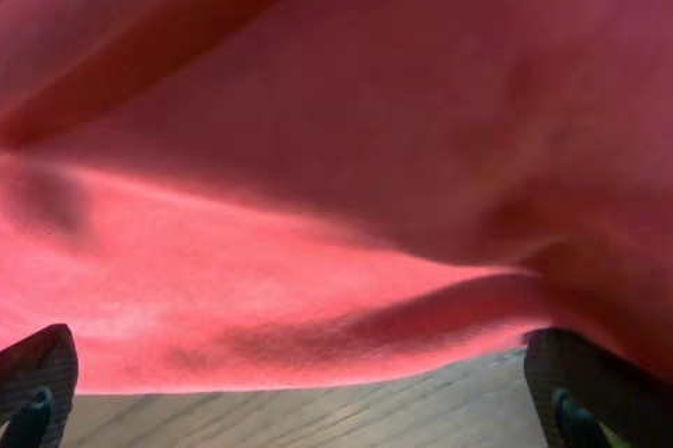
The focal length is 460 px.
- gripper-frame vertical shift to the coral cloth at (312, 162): up: 3.9 centimetres
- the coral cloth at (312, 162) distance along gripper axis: 1.4 centimetres
